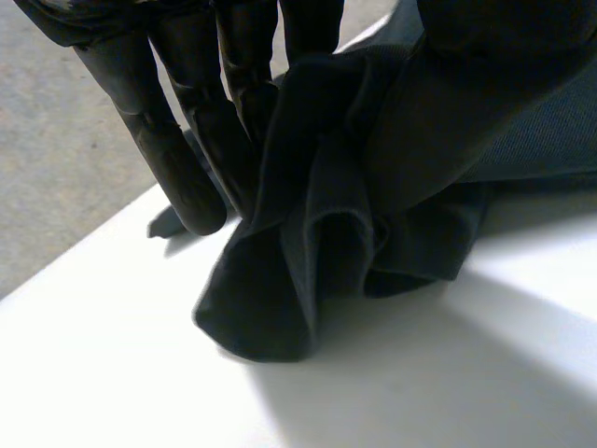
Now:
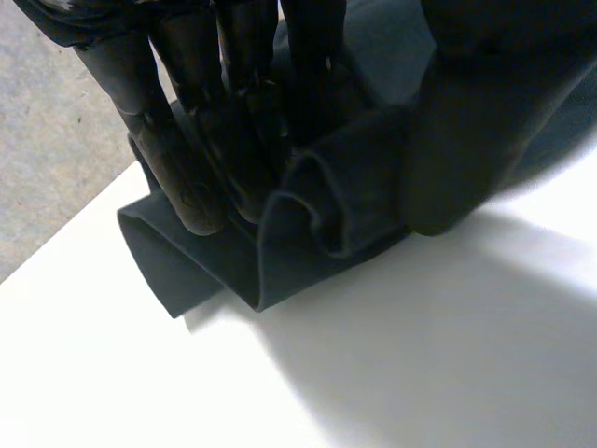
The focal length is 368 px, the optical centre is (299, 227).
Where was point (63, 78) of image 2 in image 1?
[83, 103]
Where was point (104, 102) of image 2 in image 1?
[119, 129]
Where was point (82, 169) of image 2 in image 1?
[90, 195]
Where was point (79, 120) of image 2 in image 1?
[93, 146]
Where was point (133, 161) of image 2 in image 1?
[145, 191]
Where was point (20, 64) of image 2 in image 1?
[41, 87]
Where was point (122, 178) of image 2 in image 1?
[130, 208]
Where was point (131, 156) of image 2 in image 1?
[143, 186]
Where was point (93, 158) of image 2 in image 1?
[103, 185]
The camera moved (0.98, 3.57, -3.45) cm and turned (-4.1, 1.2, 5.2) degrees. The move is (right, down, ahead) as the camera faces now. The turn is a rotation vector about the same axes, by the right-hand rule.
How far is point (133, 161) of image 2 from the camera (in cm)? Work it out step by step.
Same point in image 1: (145, 191)
Lens distortion: small
With the camera's turn undone = (145, 191) rotated by (4.1, -1.2, -5.2) degrees = (131, 179)
Parallax in y = 179 - 161 = 18 px
Pixels from centre = 179 - 227 = -48 px
Depth = (focal length · move down - pixels from centre · move ahead) / parallax = (368 · 3.57 - (-48) · (-3.45)) / 18 = (1313.76 - 165.6) / 18 = 1148.16 / 18 = 63.8 cm
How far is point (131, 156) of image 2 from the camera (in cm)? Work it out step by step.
Same point in image 1: (143, 186)
Lens distortion: small
With the camera's turn undone = (143, 186) rotated by (4.1, -1.2, -5.2) degrees = (128, 174)
Parallax in y = 174 - 156 = 18 px
Pixels from centre = 174 - 227 = -53 px
Depth = (focal length · move down - pixels from centre · move ahead) / parallax = (368 · 3.57 - (-53) · (-3.45)) / 18 = (1313.76 - 182.85) / 18 = 1130.91 / 18 = 62.8 cm
